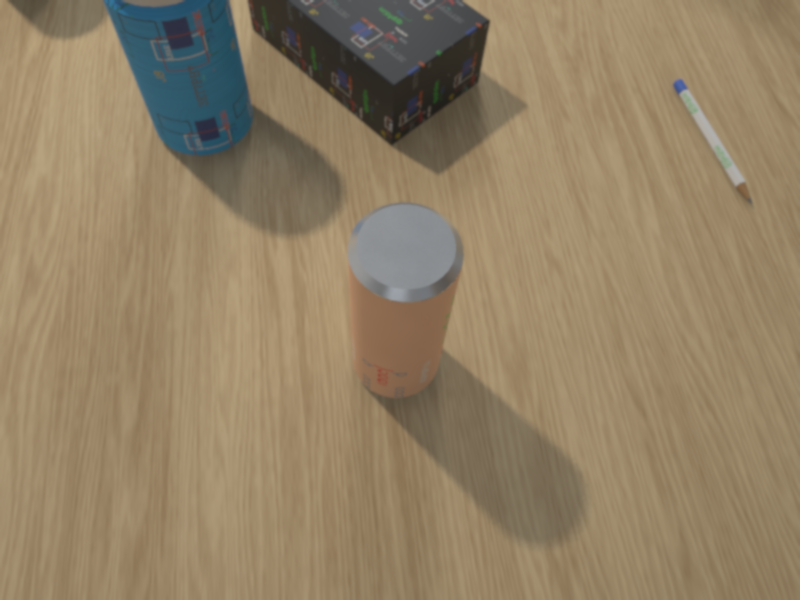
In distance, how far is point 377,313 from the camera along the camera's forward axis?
0.315 m

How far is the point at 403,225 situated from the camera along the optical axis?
1.021 feet

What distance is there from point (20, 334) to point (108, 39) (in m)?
0.259

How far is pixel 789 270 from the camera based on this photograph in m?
0.468

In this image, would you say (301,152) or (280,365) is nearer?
(280,365)

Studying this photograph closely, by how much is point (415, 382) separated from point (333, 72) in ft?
0.808

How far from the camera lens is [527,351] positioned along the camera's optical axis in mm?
432

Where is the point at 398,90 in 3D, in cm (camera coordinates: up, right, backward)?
(14.1, -0.1, -45.8)

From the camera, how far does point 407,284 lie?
0.297 m

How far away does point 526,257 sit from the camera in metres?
0.464

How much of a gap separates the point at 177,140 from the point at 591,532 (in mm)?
368

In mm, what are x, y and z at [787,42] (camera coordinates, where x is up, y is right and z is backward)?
(217, 327, -574)

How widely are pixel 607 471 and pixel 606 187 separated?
0.683ft

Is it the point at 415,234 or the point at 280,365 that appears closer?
the point at 415,234

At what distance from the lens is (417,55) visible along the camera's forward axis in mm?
464

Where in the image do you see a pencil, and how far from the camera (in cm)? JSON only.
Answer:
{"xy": [712, 138], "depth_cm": 51.1}

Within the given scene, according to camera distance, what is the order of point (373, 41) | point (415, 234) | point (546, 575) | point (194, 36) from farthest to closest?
point (373, 41) → point (194, 36) → point (546, 575) → point (415, 234)

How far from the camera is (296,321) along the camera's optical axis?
435 millimetres
